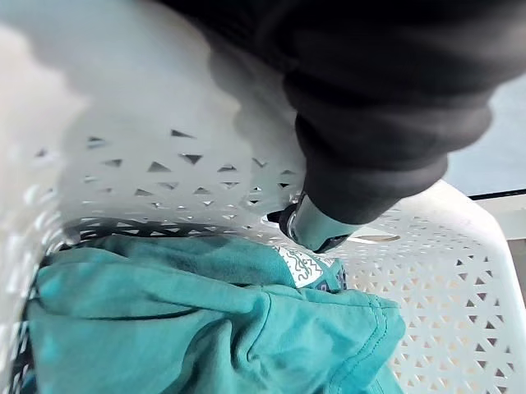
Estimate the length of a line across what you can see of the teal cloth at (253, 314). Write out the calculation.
Real size ≈ 23.2 cm
Endpoints: (27, 314), (399, 314)
Size in pixels = 399 − 27 = 372 px
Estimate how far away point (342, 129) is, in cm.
6.1
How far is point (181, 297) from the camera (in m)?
0.123
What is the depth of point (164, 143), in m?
0.088
